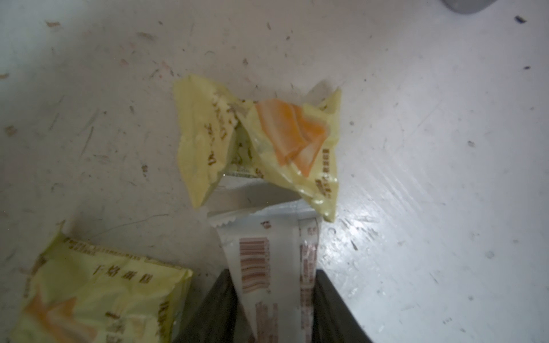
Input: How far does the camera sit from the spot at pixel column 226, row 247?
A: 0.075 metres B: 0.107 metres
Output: A
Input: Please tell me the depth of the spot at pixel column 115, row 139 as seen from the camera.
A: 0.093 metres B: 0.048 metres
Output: A
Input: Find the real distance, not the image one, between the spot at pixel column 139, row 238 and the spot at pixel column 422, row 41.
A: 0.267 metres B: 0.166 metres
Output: B
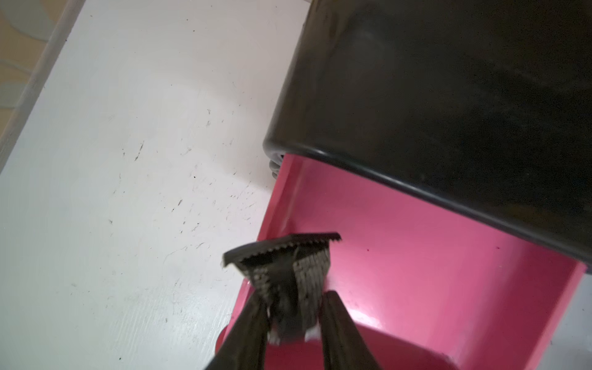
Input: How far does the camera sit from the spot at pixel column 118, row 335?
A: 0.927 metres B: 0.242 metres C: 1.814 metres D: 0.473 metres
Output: B
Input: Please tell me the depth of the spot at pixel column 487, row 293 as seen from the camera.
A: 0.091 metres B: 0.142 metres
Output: B
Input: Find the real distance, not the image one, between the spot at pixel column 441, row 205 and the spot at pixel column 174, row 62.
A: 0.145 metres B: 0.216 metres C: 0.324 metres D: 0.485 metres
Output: C
